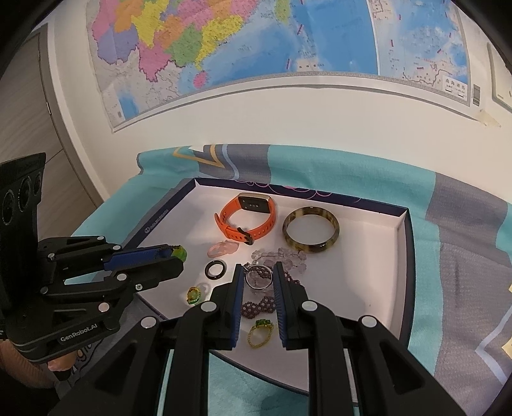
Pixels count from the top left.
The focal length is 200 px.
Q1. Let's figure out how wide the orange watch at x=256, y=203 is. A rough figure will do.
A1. Something like 7 centimetres.

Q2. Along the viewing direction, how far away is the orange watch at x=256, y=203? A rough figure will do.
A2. I'd say 24 centimetres.

